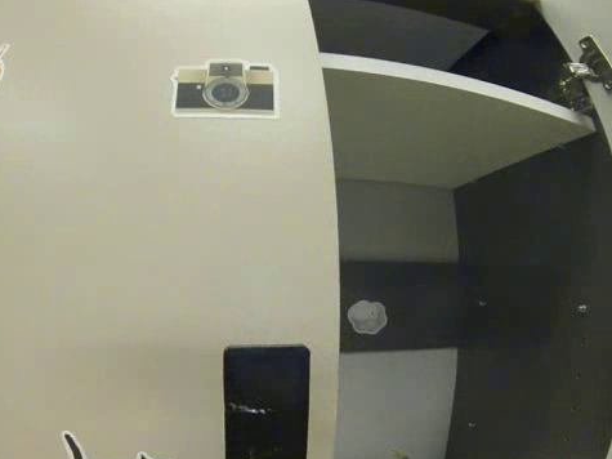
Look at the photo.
distance camera pixel (510, 433)
In cm, please. Digits only.
34.4
what depth is pixel (449, 174) at
In cm, please. Digits only.
43.9
How far is pixel (88, 435) to pixel (449, 174)? In cm, please. Digits only.
42.9
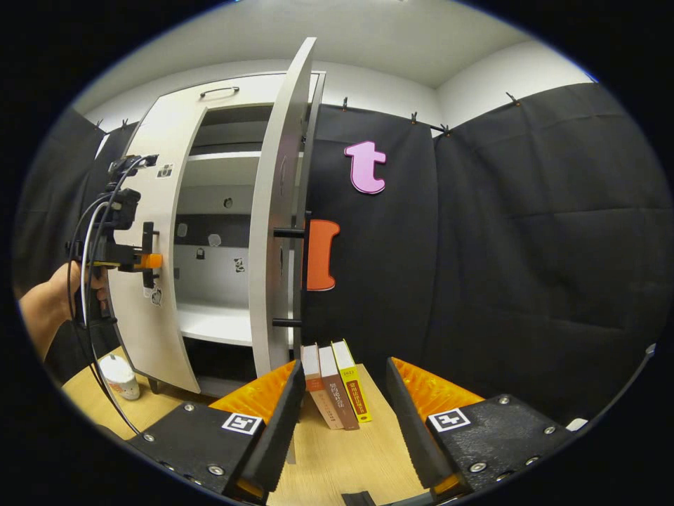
distance camera pixel (481, 338)
In cm, please. Digits only.
35.8
what depth is pixel (517, 339) at
In cm, please. Digits only.
28.3
How far is pixel (379, 408) to pixel (387, 426)? In cm, please. Digits only.
5.2
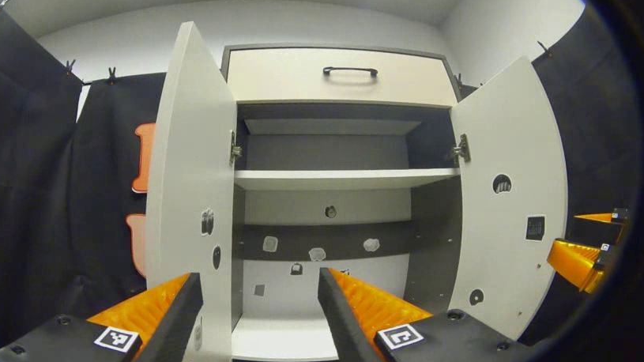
distance camera pixel (314, 2)
In cm, please. Digits only.
148.0
what depth is pixel (292, 195) at
In cm, please. Digits only.
65.1
How far is pixel (347, 187) to pixel (77, 247)? In cm, please. Digits only.
92.2
